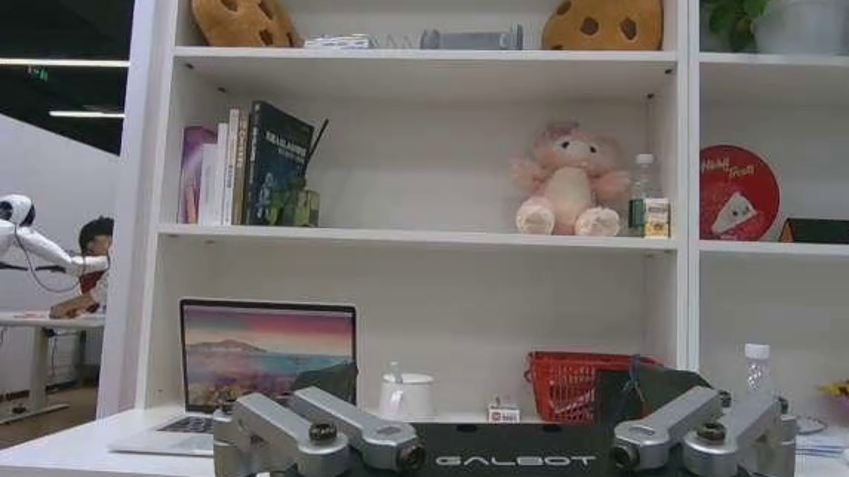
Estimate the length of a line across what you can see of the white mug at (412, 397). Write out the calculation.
Real size ≈ 8.2 cm
Edge pixels: (380, 397), (431, 397)
Size in the image = 431 - 380 = 51 px
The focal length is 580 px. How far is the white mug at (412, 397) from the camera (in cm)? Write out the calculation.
Distance from the camera = focal length * real size / size in the image = 580 * 8.2 / 51 = 93.3 cm
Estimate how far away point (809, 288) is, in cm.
123.8
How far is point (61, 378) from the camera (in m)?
4.917
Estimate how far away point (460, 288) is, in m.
1.283
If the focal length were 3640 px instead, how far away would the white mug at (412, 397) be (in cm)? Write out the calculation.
Distance from the camera = focal length * real size / size in the image = 3640 * 8.2 / 51 = 585.3 cm
